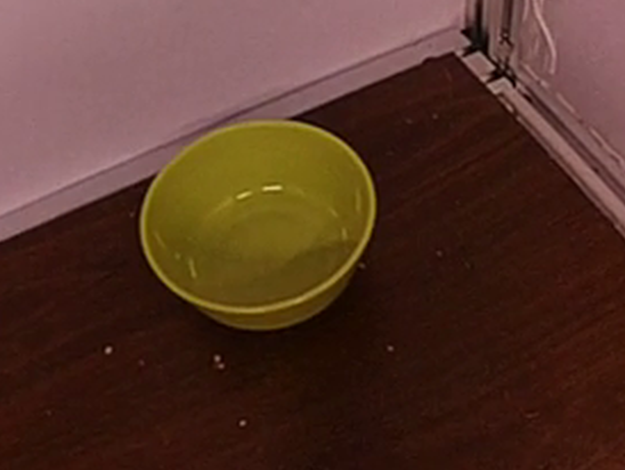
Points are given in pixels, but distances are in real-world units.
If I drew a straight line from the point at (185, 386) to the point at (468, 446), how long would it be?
~13.8 cm

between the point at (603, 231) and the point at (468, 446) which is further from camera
The point at (603, 231)

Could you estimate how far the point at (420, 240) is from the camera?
~41.0 cm

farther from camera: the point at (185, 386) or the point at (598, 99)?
The point at (598, 99)

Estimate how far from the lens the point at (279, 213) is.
~40.8 cm

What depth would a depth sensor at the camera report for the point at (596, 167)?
~47.9 cm

